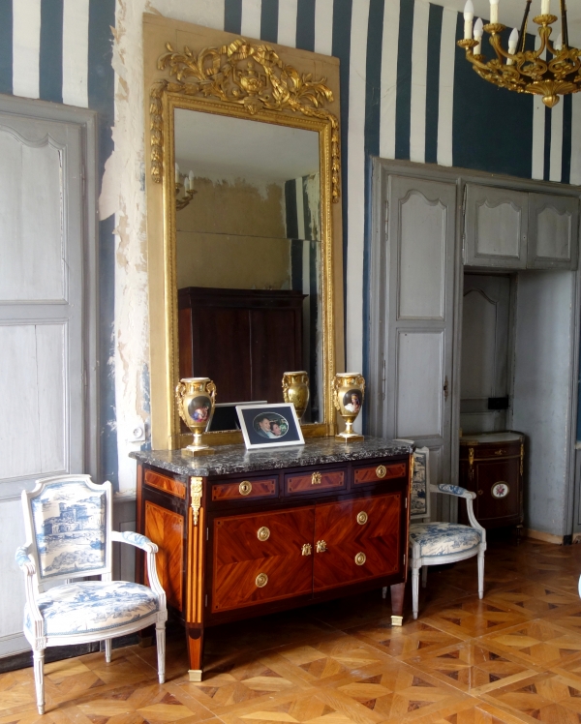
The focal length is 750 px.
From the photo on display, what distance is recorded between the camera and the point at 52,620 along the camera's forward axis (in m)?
3.13

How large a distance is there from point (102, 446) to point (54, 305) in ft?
2.51

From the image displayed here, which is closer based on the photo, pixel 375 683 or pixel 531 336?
pixel 375 683

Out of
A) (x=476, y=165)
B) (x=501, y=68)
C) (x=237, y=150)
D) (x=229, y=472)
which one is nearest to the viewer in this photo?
(x=501, y=68)

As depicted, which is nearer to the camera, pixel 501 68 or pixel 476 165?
pixel 501 68

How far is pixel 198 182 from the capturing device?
406 cm

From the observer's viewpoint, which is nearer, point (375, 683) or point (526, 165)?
point (375, 683)

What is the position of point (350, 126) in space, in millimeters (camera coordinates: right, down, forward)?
(371, -1470, 4703)

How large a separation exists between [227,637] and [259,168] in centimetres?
257

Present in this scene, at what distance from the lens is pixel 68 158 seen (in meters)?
3.69

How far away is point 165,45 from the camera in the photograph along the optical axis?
13.0ft

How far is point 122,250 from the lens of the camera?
3.91m

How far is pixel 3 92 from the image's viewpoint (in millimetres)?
3527

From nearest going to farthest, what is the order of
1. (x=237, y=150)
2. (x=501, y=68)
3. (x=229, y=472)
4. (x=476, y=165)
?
(x=501, y=68) < (x=229, y=472) < (x=237, y=150) < (x=476, y=165)

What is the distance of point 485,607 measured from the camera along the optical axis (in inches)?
176

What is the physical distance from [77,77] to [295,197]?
1.35 m

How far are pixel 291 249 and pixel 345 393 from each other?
896 mm

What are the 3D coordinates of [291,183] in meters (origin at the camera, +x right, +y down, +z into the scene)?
(0.01, -1.05, 4.42)

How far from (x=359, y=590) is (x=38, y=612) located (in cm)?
170

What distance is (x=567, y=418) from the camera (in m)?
5.78

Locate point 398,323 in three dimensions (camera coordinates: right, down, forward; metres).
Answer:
(0.71, -0.25, 4.93)

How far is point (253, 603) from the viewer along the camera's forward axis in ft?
12.0

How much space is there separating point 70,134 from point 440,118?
8.48 feet
